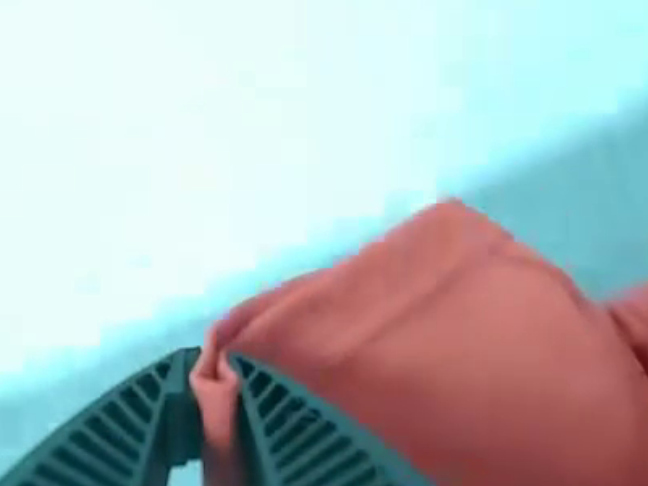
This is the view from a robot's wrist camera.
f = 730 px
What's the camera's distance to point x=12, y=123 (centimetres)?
44.3 cm

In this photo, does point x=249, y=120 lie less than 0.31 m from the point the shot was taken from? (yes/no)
no

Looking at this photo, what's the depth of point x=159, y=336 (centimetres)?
55.5 cm

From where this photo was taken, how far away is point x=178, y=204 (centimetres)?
50.7 cm

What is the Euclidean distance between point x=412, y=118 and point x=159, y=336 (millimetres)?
250 mm

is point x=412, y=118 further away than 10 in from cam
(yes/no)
yes

